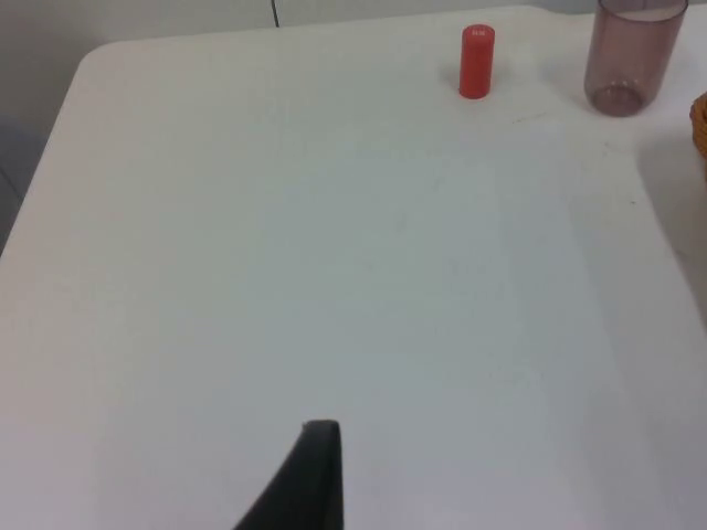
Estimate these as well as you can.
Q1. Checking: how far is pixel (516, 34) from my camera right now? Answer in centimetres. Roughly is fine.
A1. That's 71 centimetres.

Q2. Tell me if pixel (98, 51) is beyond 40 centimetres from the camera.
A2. yes

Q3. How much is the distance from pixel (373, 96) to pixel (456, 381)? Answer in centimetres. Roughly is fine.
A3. Looks like 33 centimetres.

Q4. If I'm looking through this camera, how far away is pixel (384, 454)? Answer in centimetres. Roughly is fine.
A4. Its depth is about 41 centimetres.

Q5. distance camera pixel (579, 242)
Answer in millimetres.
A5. Close to 515 millimetres.

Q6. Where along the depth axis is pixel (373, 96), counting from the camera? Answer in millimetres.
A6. It's about 655 millimetres away.

